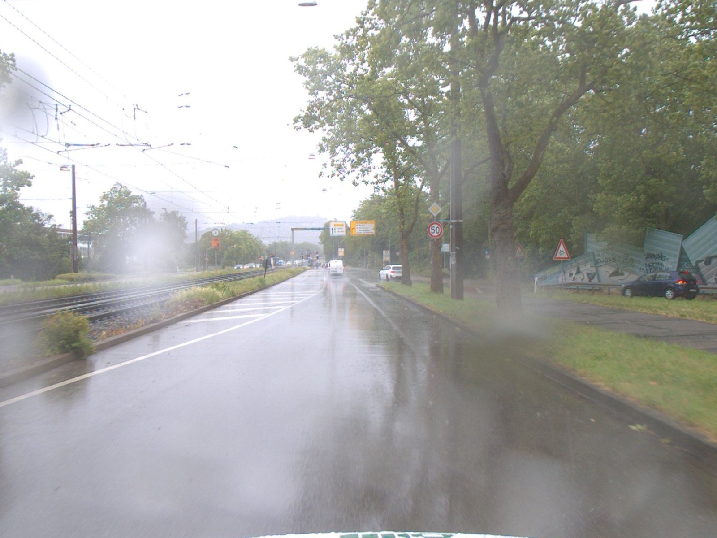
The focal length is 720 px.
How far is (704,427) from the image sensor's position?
20.8 feet

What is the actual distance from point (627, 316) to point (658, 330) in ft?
12.9

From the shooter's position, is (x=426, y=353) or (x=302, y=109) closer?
(x=426, y=353)

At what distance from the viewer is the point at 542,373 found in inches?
418

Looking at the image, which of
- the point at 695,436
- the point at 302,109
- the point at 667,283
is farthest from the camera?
the point at 667,283

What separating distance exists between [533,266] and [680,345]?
44501 mm

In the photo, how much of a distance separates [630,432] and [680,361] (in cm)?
431

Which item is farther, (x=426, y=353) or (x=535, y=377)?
(x=426, y=353)

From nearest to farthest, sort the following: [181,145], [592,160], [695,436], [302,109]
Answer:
[695,436] → [181,145] → [302,109] → [592,160]

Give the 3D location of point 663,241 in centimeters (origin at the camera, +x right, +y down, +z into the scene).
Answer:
(1818, -153, 4302)

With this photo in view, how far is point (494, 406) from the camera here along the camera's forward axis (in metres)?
18.6

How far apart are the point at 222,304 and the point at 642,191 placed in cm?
2833

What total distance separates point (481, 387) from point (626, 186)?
21735mm

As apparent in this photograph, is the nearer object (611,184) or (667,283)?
(667,283)

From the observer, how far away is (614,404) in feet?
26.2

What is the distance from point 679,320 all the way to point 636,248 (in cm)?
2707

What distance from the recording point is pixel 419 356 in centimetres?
2809

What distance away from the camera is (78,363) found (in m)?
10.9

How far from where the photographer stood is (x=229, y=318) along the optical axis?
19.3 metres

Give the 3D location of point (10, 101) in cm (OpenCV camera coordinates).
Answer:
(-2282, -1046, 4747)

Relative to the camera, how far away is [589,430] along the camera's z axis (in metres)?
6.92

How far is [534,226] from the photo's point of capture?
167ft

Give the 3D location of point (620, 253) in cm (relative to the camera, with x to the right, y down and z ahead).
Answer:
(1671, -98, 4608)
